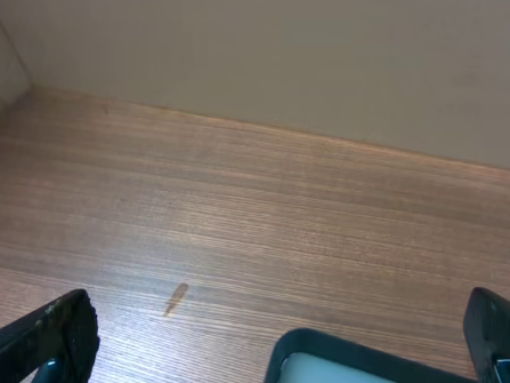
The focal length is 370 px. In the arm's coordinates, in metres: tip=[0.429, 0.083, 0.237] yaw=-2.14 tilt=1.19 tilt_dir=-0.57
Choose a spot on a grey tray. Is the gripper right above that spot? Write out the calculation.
Grey tray: pixel (371, 360)
Spot straight below the gripper: below the picture
Error right in the picture ≈ 0.076 m
Error up in the picture ≈ 0.051 m
Picture right, in the arm's axes = (cos(yaw), sin(yaw)) = (cos(-2.14), sin(-2.14)) = (-0.539, -0.842)
Picture up, in the arm's axes = (-sin(yaw), cos(yaw)) = (0.842, -0.539)
Move = error right · picture right + error up · picture up = 0.076 · (-0.539, -0.842) + 0.051 · (0.842, -0.539) = (0.002, -0.091) m
New position = tip + move = (0.429, 0.083) + (0.002, -0.091) = (0.431, -0.008) m
Length of the move = √(0.002² + (-0.091)²) = 0.091 m
Lined up (within 0.02 m)? 0.091 ≥ 0.02, so no
